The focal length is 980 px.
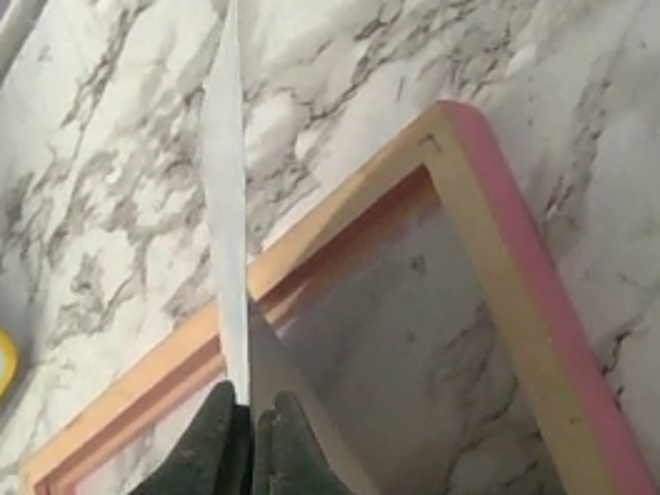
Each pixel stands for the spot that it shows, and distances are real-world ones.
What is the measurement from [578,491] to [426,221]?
0.369ft

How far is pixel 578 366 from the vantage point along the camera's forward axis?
289 mm

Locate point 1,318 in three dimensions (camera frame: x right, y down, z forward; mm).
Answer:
(-200, 44, 588)

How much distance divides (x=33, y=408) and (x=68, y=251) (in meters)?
0.098

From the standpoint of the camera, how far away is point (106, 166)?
506mm

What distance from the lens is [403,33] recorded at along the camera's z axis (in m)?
0.360

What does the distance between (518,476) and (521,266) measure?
0.070 meters

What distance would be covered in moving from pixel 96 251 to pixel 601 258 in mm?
294

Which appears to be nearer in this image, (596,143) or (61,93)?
(596,143)

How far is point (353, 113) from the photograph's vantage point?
14.82 inches

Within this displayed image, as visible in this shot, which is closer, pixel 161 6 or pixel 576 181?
pixel 576 181

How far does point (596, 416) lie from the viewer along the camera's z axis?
28.1 cm

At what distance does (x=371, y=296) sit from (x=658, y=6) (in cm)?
14.2

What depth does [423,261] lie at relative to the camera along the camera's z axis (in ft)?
1.141

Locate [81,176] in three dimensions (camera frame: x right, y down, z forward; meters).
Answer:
(-0.133, -0.038, 0.523)

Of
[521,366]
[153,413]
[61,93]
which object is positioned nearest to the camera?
[521,366]

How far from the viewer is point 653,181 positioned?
11.28 inches

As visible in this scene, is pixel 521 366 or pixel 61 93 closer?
pixel 521 366

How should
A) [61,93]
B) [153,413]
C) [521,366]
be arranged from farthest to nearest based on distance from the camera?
[61,93] → [153,413] → [521,366]

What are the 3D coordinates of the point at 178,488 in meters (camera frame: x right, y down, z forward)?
(-0.016, 0.025, 0.102)

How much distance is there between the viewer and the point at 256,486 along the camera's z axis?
4.16 inches

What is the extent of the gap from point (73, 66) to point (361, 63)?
222 mm

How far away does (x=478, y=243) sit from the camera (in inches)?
12.02
